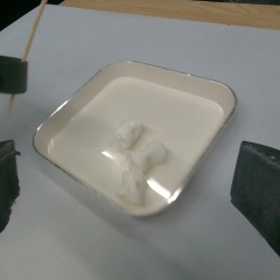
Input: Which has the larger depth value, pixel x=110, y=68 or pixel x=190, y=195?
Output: pixel x=110, y=68
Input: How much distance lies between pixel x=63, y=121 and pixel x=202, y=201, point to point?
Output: about 155 millimetres
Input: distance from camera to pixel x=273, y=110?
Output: about 239 millimetres
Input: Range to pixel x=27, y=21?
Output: about 469 millimetres
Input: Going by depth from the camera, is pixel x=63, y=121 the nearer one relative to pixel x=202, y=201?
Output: no
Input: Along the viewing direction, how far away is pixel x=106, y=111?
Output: about 267 millimetres
